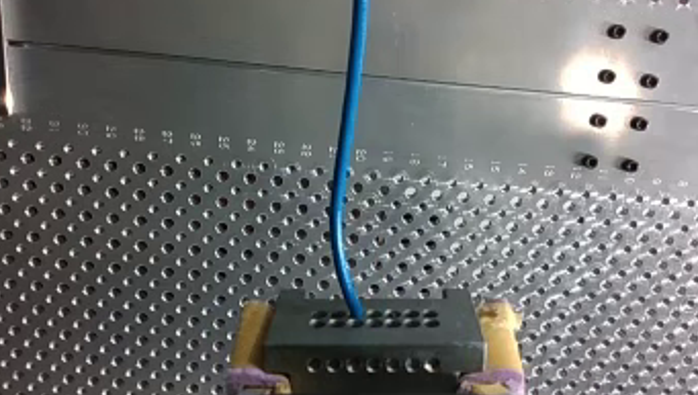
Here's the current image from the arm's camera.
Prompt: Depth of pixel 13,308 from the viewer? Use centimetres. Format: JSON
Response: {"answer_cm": 49.5}

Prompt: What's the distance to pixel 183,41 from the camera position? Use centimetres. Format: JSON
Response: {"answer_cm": 44.2}

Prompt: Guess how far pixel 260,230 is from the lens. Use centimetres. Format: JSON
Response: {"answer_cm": 47.4}

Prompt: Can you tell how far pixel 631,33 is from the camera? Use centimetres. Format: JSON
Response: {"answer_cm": 43.6}

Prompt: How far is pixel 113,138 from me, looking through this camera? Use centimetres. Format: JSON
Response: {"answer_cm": 46.0}

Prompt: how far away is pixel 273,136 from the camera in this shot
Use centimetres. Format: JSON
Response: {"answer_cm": 45.8}

